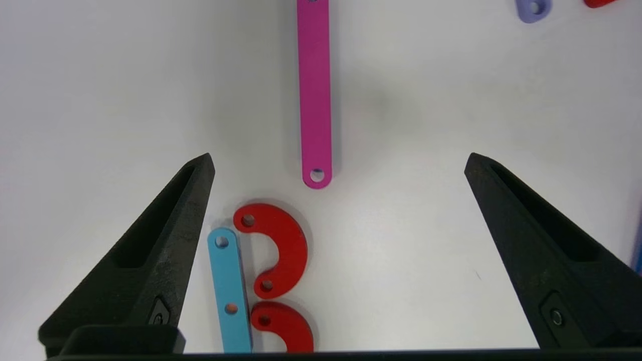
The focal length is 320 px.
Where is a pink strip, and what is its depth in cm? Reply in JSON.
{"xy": [313, 148], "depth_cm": 21.1}
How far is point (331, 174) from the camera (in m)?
0.228
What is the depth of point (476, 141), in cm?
22.5
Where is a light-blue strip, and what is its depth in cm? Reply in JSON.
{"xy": [223, 254], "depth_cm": 22.3}
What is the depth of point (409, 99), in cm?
22.1
